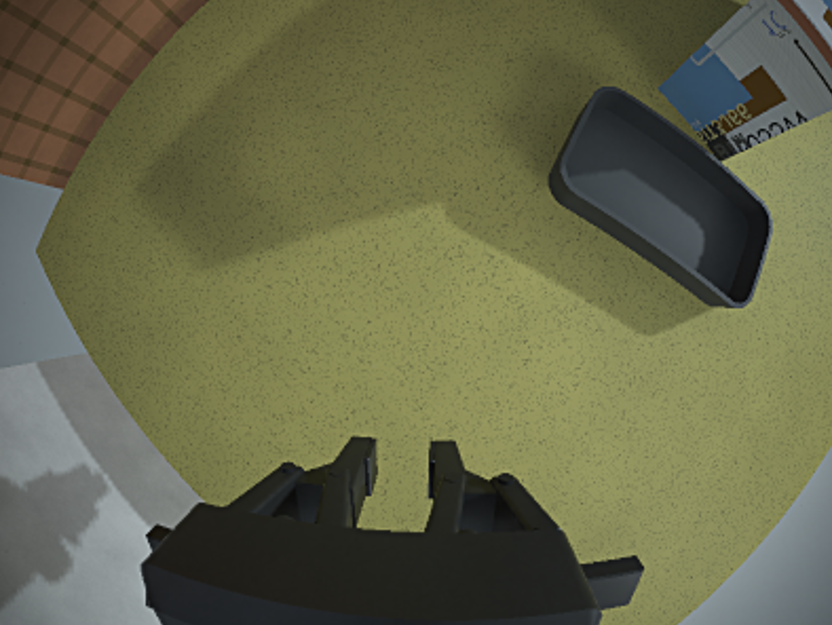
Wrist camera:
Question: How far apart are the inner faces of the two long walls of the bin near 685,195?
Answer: approximately 0.067m

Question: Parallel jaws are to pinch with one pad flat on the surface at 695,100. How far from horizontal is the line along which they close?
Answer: approximately 0°

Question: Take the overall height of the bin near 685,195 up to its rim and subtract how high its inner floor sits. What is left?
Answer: approximately 0.021m

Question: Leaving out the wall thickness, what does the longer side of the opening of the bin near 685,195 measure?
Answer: approximately 0.133m

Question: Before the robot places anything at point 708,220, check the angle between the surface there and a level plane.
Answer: approximately 0°

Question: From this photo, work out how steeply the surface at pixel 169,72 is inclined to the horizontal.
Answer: approximately 0°

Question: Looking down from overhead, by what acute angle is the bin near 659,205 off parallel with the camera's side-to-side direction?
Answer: approximately 28°

